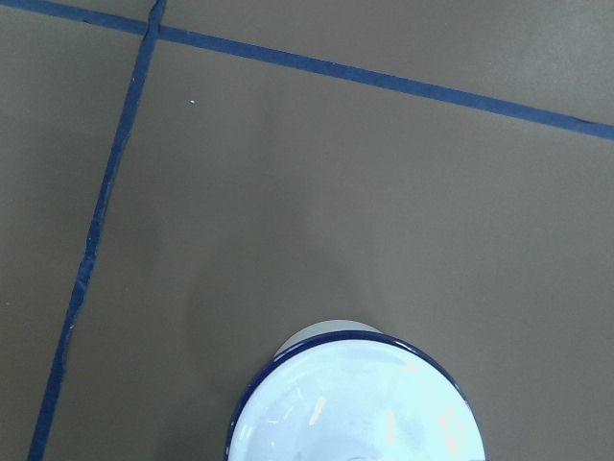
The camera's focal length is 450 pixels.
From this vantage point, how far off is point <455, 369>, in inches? About 11.4 in
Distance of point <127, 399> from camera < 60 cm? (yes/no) Yes
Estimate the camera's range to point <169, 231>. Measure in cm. About 29.9 cm
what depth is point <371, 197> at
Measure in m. About 0.299 m
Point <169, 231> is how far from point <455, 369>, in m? About 0.209 m
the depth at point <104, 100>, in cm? About 30.6 cm
